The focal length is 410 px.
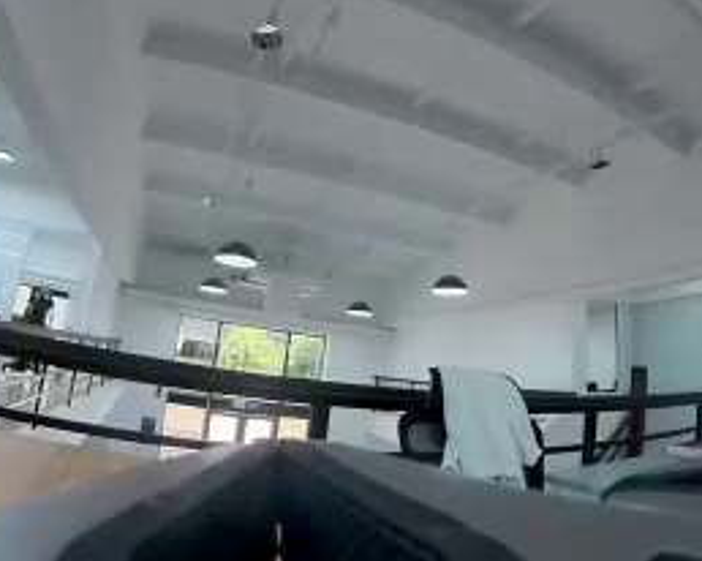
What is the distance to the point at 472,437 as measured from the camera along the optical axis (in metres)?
1.15

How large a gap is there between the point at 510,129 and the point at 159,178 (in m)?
4.33

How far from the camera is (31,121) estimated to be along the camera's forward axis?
5.713 ft

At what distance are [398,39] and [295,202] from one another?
2.88m

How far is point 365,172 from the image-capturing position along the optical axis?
5093mm

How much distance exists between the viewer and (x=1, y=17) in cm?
102.1

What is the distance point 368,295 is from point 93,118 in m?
4.55

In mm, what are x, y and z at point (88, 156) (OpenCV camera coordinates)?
(-1938, -913, 2559)

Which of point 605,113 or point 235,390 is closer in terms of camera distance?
point 235,390

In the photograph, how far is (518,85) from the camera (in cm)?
350.3

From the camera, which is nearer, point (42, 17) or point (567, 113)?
point (42, 17)

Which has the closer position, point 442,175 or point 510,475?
point 510,475

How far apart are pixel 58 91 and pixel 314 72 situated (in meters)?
2.41

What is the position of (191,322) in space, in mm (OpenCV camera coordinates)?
(-2130, 605, 5268)

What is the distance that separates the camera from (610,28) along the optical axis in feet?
8.73

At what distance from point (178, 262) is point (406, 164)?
11.115 ft

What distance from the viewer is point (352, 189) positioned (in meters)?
5.29

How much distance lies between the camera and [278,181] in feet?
17.11

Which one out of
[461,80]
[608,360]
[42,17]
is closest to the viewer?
[42,17]

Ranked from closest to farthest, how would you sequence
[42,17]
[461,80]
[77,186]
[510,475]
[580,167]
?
[510,475] → [42,17] → [77,186] → [461,80] → [580,167]

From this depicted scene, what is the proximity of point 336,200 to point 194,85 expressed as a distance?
2.52 m

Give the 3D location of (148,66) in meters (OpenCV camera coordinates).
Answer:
(-1.905, -2.071, 3.303)

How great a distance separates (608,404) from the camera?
6.099ft
